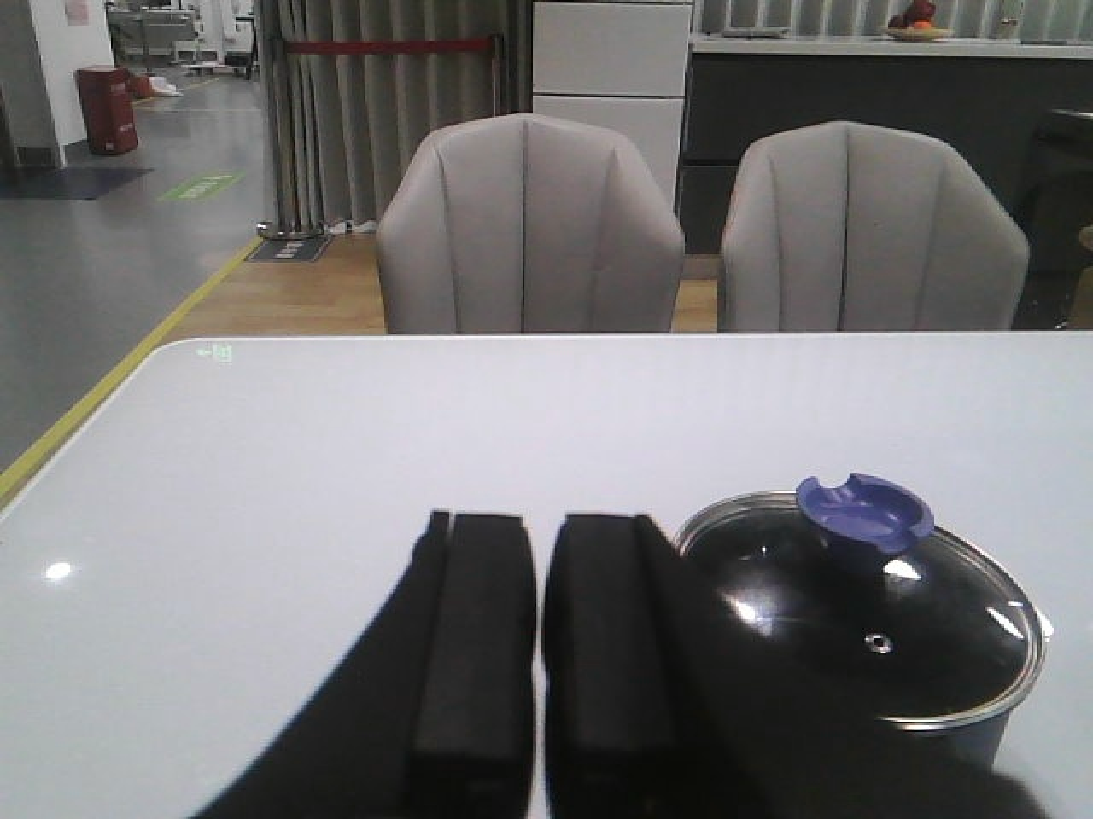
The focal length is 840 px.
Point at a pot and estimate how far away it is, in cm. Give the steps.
Position in the image: (916, 621)
Opposite edges: (740, 496), (1024, 698)
Apparent span = √((1024 - 740)² + (698 - 496)²) = 349 px
Physical span ≈ 17.0 cm
Depth = focal length × physical span / apparent span = 840 × 17.0 / 349 = 40.9 cm
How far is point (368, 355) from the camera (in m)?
0.883
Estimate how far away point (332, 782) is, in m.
0.066
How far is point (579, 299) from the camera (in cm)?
139.6
